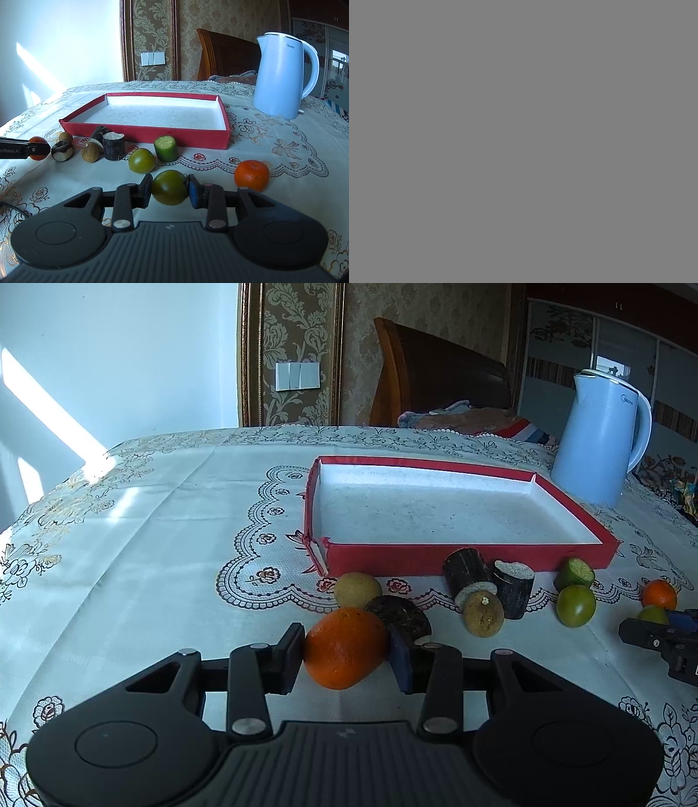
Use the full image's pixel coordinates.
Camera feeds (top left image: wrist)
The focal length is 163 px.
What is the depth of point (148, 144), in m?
0.261
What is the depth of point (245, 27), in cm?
138.3
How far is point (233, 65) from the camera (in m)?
1.327
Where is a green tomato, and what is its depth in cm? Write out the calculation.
Position in the image: (169, 190)
Edge pixels: (169, 169), (169, 205)
Apparent span = 205 - 169 = 36 px
Physical span: about 2.9 cm
Depth = focal length * physical span / apparent span = 163 * 2.9 / 36 = 13.1 cm
